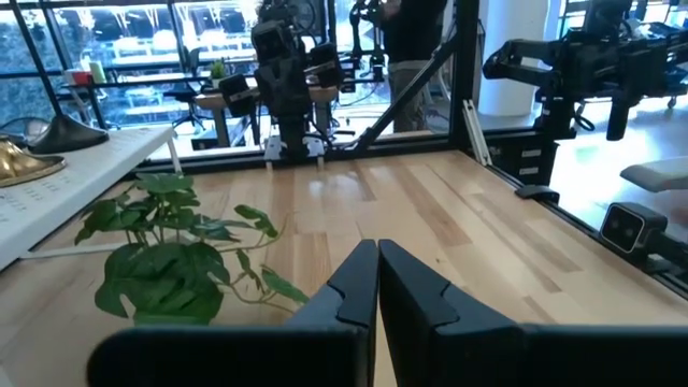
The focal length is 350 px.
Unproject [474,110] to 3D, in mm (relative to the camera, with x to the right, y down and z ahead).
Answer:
(280, -191, 760)

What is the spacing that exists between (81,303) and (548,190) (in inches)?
25.93

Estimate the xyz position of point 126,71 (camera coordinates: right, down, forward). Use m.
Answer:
(-2.719, -1.557, 4.256)

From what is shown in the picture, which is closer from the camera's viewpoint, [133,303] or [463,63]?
[133,303]

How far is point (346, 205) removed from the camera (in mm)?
577

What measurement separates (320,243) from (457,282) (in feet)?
0.60

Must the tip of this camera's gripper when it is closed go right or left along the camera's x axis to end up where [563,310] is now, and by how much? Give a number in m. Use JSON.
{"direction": "right", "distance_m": 0.200}

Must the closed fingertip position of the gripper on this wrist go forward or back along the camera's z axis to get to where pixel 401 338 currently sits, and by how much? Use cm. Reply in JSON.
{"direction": "back", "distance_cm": 3.3}

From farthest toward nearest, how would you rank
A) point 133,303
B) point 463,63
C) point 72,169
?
point 463,63, point 72,169, point 133,303

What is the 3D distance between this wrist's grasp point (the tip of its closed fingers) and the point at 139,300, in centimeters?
21.0

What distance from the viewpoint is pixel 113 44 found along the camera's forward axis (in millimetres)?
4135

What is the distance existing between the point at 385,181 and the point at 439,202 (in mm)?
135

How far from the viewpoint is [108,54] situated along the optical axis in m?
4.17

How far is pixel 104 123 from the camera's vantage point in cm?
449.9

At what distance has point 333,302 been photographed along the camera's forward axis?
6.6 centimetres

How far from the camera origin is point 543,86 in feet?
2.67

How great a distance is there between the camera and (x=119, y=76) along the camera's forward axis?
4.27m

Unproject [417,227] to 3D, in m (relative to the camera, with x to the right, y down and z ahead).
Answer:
(0.102, 0.043, 0.499)

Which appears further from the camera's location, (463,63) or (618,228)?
(463,63)

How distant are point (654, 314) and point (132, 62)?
5171 mm

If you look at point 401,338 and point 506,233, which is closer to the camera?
point 401,338

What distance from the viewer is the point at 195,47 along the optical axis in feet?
13.63

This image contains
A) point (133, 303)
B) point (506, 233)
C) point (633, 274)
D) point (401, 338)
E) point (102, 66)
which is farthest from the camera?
point (102, 66)

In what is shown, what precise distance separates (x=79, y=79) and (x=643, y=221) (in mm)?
5522

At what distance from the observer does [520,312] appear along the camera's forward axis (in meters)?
0.33

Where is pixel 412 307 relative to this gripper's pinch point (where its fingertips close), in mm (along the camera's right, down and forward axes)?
(3, 2, -42)

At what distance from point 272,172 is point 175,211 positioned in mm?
413
